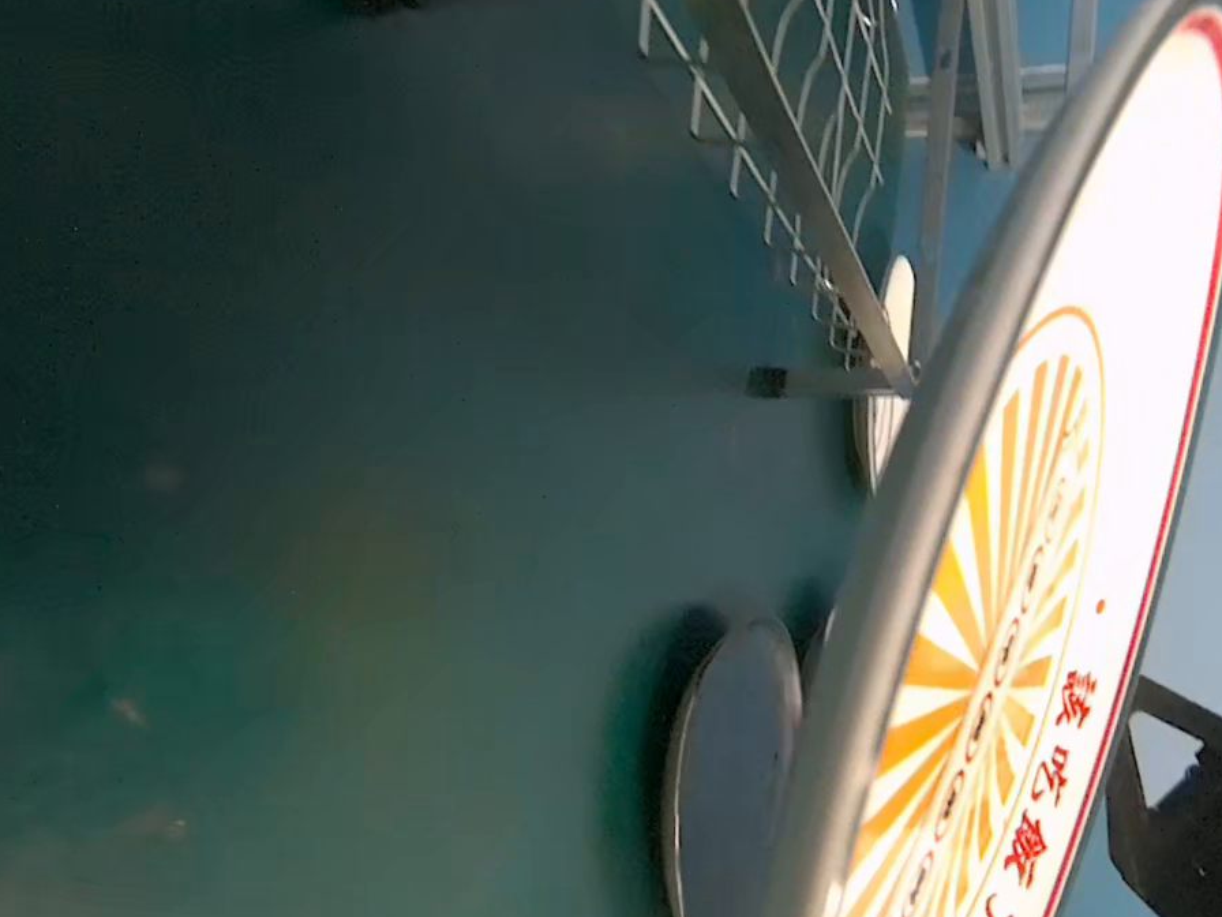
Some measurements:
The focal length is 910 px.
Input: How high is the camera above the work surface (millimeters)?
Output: 152mm
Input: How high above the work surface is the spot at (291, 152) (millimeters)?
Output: 0mm
